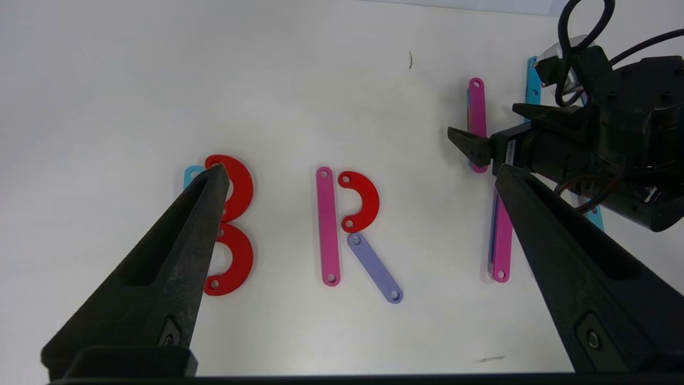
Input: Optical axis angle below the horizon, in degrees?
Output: 72 deg
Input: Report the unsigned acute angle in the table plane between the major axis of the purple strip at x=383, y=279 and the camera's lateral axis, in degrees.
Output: 54 deg
